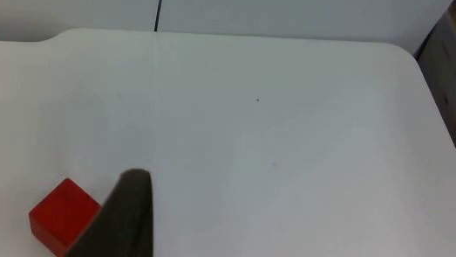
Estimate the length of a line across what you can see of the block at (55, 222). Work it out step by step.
Real span ≈ 6.2 cm
Edge pixels: (40, 241), (83, 190)
Span in the image = √((83 − 40)² + (241 − 190)²) = 67 px
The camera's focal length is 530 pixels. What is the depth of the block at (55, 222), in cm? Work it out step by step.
Distance from the camera = focal length × real span / span in the image = 530 × 6.2 / 67 = 49.0 cm
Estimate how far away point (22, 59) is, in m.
0.67
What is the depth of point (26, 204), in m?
0.55
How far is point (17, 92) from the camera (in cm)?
63.6
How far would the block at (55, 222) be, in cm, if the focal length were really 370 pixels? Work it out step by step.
Distance from the camera = focal length × real span / span in the image = 370 × 6.2 / 67 = 34.2 cm
